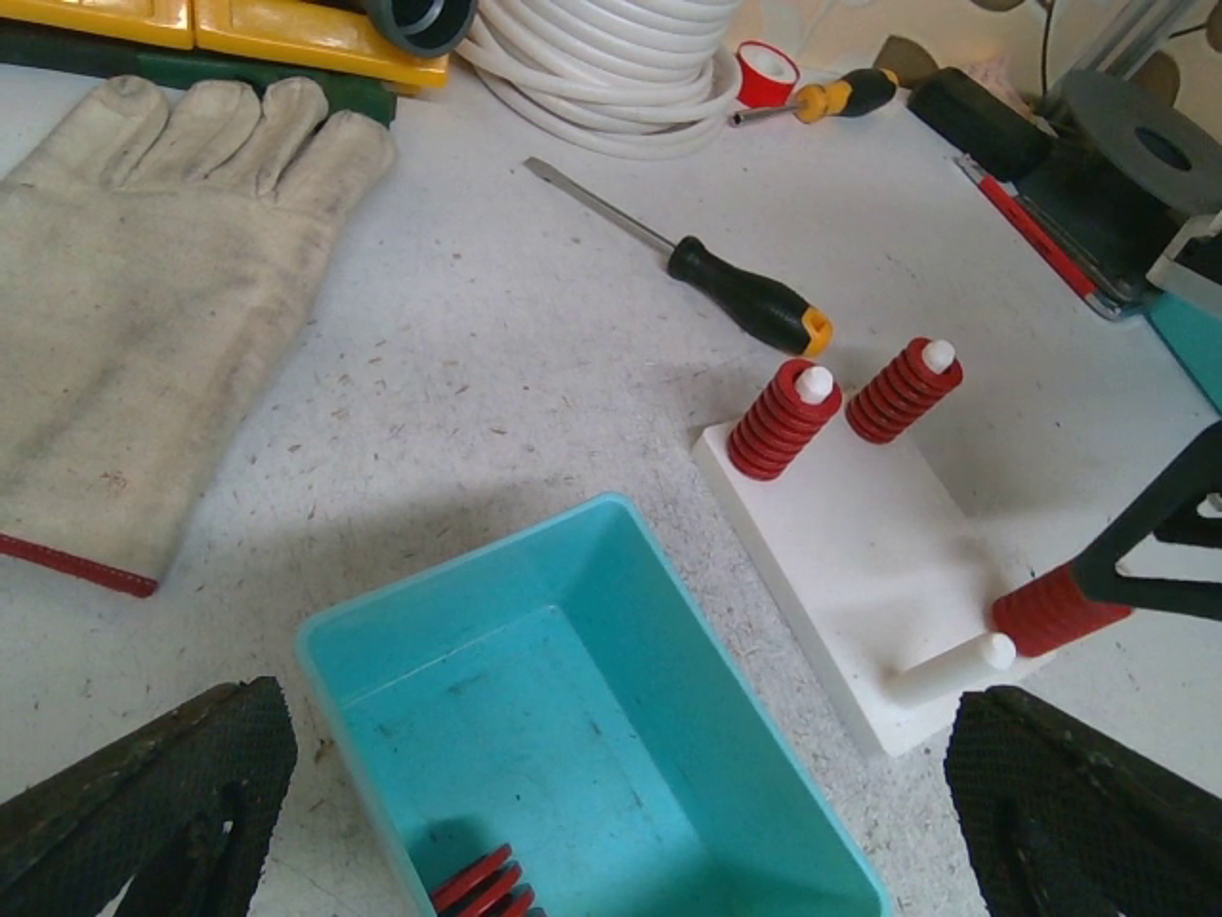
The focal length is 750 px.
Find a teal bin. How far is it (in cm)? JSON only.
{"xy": [537, 696], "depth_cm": 26.9}
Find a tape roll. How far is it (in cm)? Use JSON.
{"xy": [770, 75], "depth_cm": 53.7}
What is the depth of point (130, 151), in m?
0.31
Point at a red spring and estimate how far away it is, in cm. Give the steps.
Position in the image: (905, 390)
Edge pixels: (882, 371), (923, 414)
Span in pixels = √((923 − 882)² + (414 − 371)²) = 59 px
Actual span ≈ 2.8 cm
Depth = focal length × actual span / span in pixels = 750 × 2.8 / 59 = 35.6 cm
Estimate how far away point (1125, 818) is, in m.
0.07
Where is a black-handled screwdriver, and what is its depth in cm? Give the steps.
Position in the image: (760, 304)
Edge pixels: (526, 164), (825, 344)
Span in pixels = √((825 − 526)² + (344 − 164)²) = 349 px
Actual span ≈ 19.9 cm
Depth = focal length × actual span / span in pixels = 750 × 19.9 / 349 = 42.8 cm
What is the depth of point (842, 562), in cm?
33.4
